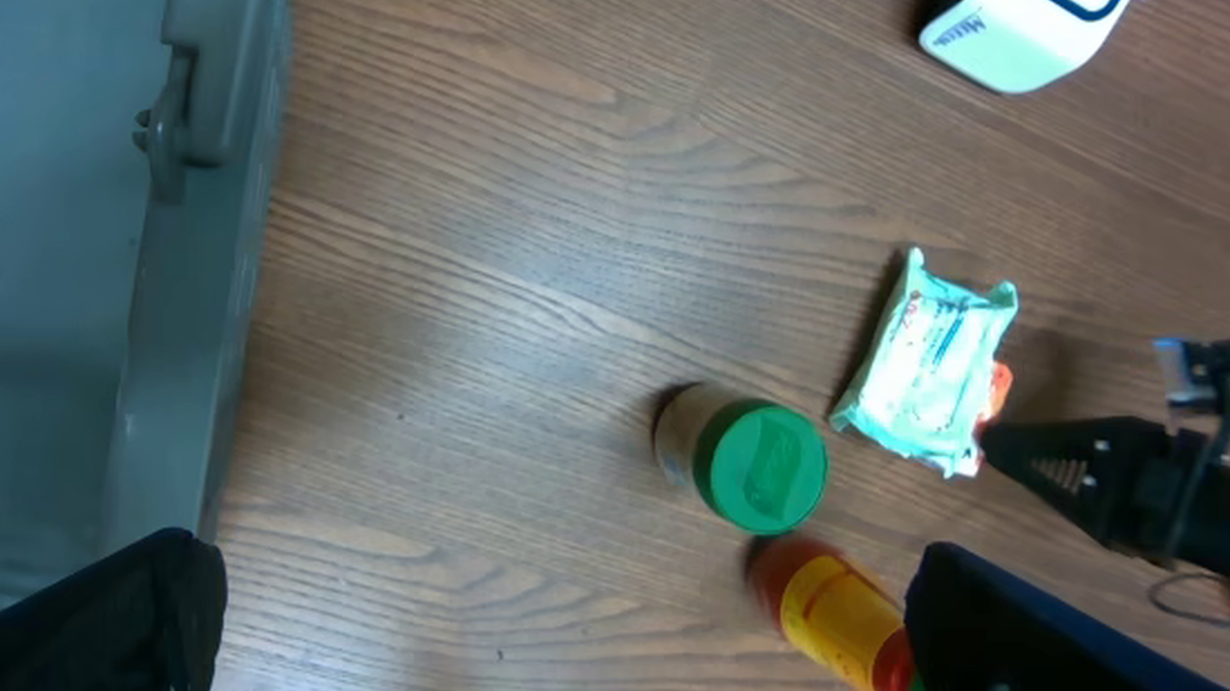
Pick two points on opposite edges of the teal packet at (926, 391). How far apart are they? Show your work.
Real span ~ 10.8 cm
Endpoints: (900, 452), (969, 292)
Apparent span = sqrt((969 - 900)**2 + (452 - 292)**2) = 174 px
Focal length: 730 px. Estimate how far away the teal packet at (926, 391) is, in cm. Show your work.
Depth = focal length * real span / apparent span = 730 * 10.8 / 174 = 45.3 cm
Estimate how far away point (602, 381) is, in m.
0.433
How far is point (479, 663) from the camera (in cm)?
42.5
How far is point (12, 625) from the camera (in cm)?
6.6
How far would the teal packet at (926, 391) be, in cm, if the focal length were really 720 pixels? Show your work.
Depth = focal length * real span / apparent span = 720 * 10.8 / 174 = 44.7 cm
